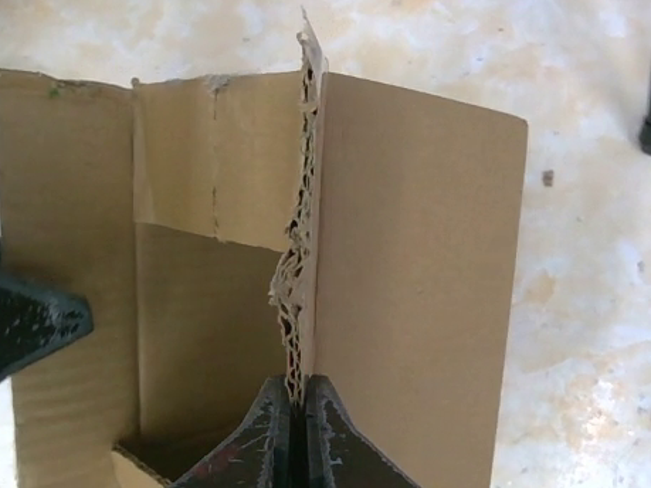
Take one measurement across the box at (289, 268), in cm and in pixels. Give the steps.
Actual size ≈ 17.7 cm
Edge pixels: (3, 262), (512, 274)
Size in the image = √((512 - 3)² + (274 - 262)²) = 509 px
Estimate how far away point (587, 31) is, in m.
0.371
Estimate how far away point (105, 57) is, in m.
0.422
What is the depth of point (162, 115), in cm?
20.2
